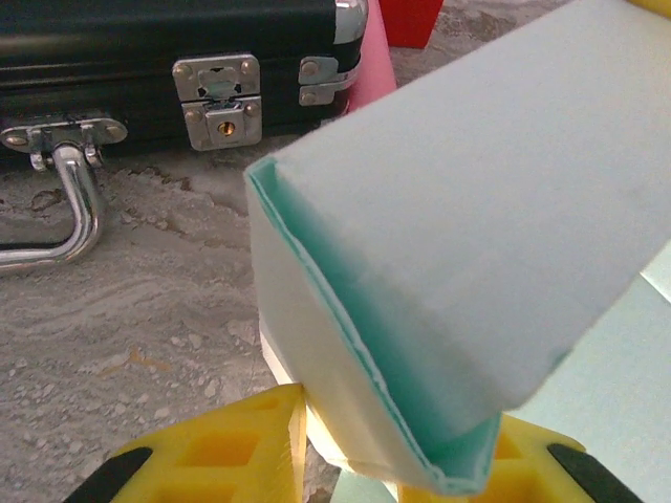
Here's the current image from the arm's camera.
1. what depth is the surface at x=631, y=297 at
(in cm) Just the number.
17.1
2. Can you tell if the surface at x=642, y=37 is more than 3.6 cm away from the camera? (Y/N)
Y.
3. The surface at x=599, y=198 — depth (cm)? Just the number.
6.2
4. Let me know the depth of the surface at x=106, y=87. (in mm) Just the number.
124
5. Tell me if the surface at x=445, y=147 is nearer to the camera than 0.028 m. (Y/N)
N.
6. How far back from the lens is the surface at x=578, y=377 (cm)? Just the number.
15.2
